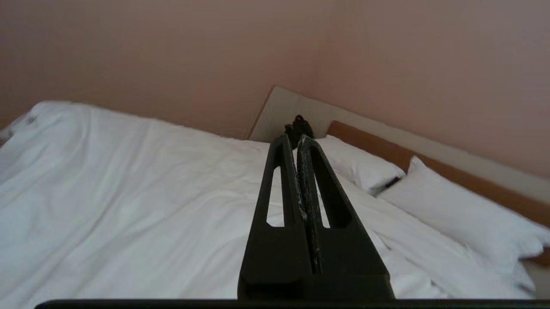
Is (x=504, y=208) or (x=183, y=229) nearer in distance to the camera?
(x=183, y=229)

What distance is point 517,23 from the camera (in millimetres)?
1651

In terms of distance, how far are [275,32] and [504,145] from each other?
1946 millimetres

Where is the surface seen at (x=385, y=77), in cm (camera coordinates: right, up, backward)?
(90.1, 64.7, -228.0)

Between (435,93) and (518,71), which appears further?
(435,93)

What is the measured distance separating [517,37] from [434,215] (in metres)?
1.20

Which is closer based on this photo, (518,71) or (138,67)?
(518,71)

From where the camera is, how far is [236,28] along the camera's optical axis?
230.6 cm

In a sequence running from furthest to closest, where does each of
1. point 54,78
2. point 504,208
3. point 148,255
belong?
point 54,78 → point 504,208 → point 148,255

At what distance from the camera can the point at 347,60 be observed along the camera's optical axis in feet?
8.49

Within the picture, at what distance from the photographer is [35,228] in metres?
0.49

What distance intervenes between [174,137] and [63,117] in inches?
19.87

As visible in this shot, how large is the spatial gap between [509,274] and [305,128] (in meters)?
1.81

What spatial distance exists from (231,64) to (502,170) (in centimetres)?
209.1

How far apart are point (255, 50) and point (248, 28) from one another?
0.20 meters

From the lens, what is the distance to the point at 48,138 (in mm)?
846

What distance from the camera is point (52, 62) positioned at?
1731 millimetres

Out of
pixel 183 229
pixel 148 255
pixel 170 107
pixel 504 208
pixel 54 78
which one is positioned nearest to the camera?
pixel 148 255

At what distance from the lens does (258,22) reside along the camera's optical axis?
2383 mm

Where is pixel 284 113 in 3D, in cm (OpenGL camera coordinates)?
(8.5, 44.2, -287.5)

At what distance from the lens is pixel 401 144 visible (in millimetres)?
2060

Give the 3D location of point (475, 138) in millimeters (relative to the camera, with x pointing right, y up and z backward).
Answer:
(1270, 108, -1757)

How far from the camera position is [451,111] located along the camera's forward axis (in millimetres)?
1877
